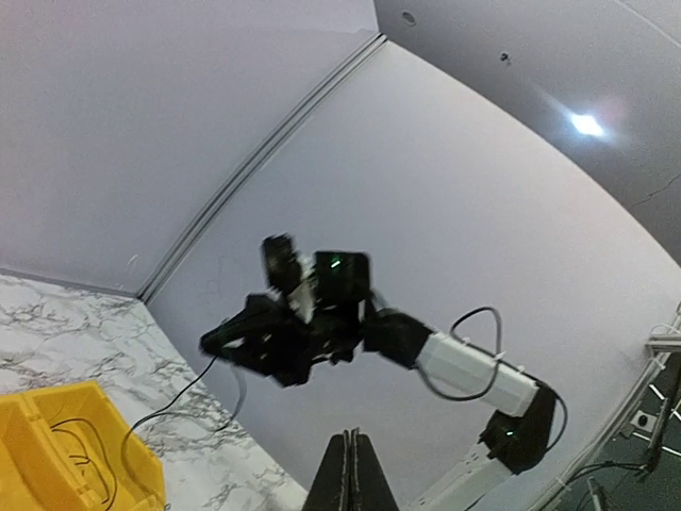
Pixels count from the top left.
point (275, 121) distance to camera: 822 millimetres
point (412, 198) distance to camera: 762 millimetres
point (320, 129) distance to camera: 841 millimetres
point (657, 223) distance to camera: 1670 millimetres
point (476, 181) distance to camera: 741 millimetres
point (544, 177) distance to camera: 711 millimetres
